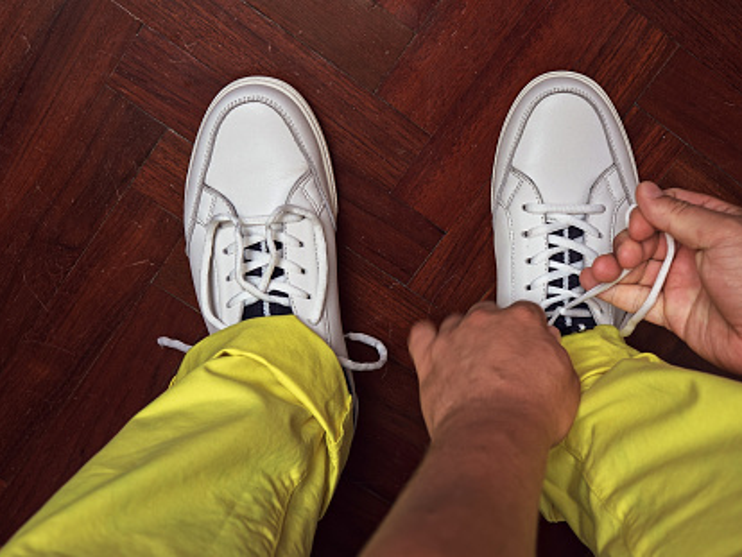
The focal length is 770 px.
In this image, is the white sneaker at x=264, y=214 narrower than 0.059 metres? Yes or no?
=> No
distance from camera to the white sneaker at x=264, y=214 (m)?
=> 0.575
